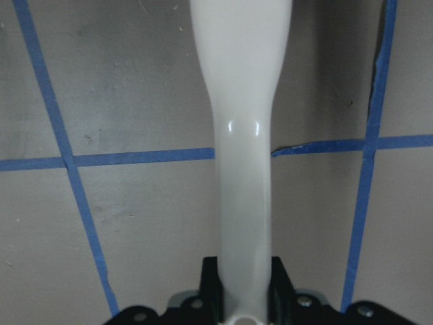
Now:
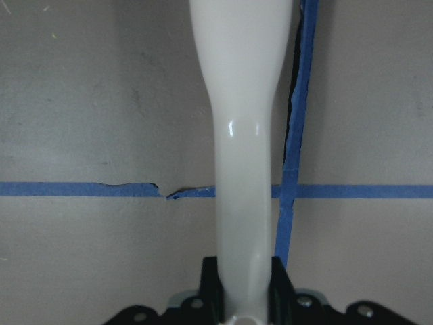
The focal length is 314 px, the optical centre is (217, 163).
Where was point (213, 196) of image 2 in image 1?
[305, 152]
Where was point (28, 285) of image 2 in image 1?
[150, 237]
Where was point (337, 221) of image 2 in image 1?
[414, 168]
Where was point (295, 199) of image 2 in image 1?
[376, 151]
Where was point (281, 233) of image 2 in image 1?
[363, 182]
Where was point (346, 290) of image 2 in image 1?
[421, 230]
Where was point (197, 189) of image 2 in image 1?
[292, 147]
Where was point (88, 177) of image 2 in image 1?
[203, 143]
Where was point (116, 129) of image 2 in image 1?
hidden
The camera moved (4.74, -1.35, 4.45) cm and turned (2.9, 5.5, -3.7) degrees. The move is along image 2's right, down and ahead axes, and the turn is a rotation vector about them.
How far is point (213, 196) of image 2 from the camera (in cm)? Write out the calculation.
Same point in image 1: (305, 152)
Lens distortion: small
Corrected for the turn = (305, 152) rotated by (-2.9, -5.5, 3.7) degrees = (273, 173)
Disparity in x = 273 - 213 = 60 px
Pixels from centre = 273 - 217 = 56 px
Depth = (focal length * move right - pixels from centre * move ahead) / disparity = (314 * 4.74 - 56 * 4.45) / 60 = (1488.36 - 249.2) / 60 = 1239.16 / 60 = 20.7 cm
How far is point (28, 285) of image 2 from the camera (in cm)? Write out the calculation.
Same point in image 1: (150, 237)
Lens distortion: small
Corrected for the turn = (150, 237) rotated by (-2.9, -5.5, 3.7) degrees = (111, 251)
Disparity in x = 111 - 28 = 83 px
Pixels from centre = 111 - 217 = -106 px
Depth = (focal length * move right - pixels from centre * move ahead) / disparity = (314 * 4.74 - (-106) * 4.45) / 83 = (1488.36 - (-471.7)) / 83 = 1960.06 / 83 = 23.6 cm
